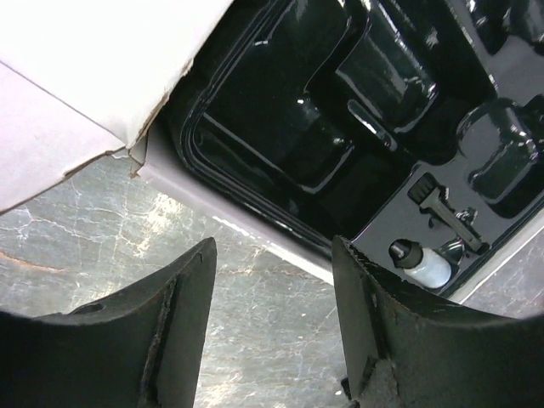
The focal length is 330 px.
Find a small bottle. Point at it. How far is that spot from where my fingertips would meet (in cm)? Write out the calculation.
Where the fingertips would meet: pixel (272, 247), depth ≈ 14.9 cm
Small bottle: pixel (422, 263), depth ≈ 19.2 cm
Forward = object depth − fingertip depth = 19.2 − 14.9 = 4.3 cm
Right of the fingertips ≈ 8.6 cm
Down from the fingertips ≈ 1.5 cm
Total distance = √(forward² + right² + down²) = √(4.3² + 8.6² + 1.5²) = 9.7 cm
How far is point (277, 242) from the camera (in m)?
0.143
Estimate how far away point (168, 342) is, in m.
0.086
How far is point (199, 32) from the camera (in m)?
0.099
